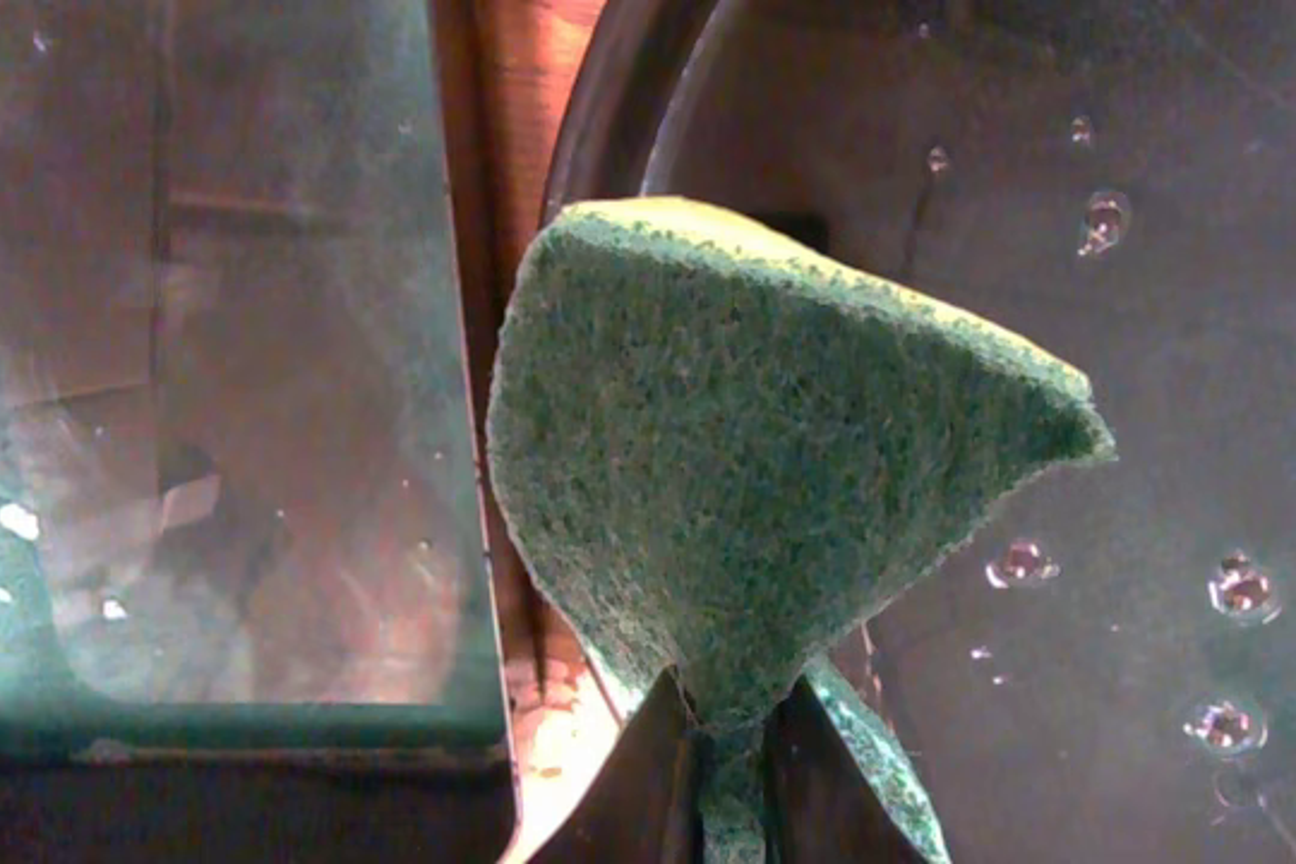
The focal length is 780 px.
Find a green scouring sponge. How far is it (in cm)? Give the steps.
Position in the image: (769, 423)
Edge pixels: (586, 205), (899, 591)
Size in the image = sqrt((899 - 586)^2 + (591 - 205)^2) = 497 px
Physical size: about 5.6 cm
Depth = focal length * physical size / size in the image = 780 * 5.6 / 497 = 8.8 cm
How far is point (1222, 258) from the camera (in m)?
0.182
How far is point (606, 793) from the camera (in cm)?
6.3
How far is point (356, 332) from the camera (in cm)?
19.8
